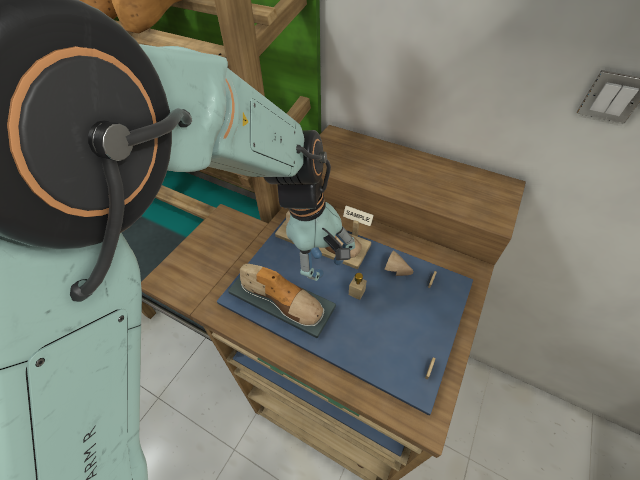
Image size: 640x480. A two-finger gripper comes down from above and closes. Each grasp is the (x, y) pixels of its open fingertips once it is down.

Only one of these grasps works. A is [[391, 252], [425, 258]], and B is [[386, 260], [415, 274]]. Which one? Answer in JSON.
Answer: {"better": "B", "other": "slips"}

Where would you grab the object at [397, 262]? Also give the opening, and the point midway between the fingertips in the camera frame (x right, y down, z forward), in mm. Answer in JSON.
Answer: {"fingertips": [[385, 279], [406, 256]], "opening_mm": 86, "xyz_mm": [174, 63, 808]}

